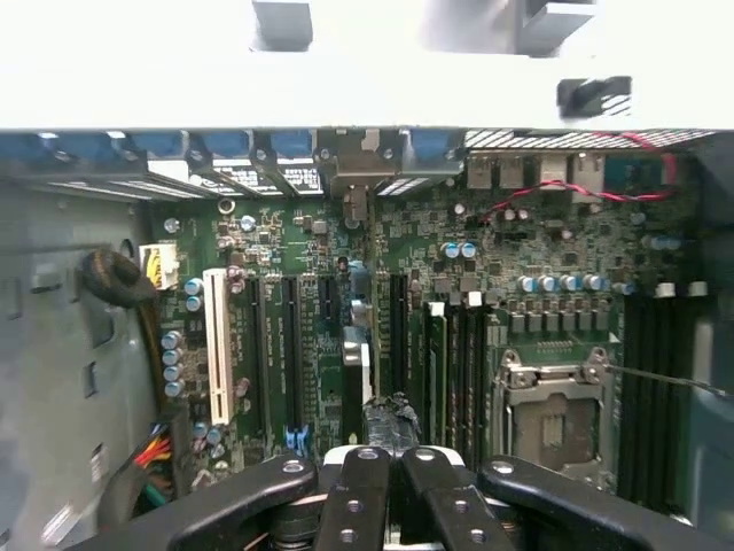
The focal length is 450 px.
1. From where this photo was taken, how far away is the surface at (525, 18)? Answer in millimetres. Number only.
250
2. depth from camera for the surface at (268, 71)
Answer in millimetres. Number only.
103
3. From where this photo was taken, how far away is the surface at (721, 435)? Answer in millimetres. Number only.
264
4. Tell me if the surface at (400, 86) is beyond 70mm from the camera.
Yes
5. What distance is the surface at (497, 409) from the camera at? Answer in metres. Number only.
0.270
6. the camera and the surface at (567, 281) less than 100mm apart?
No
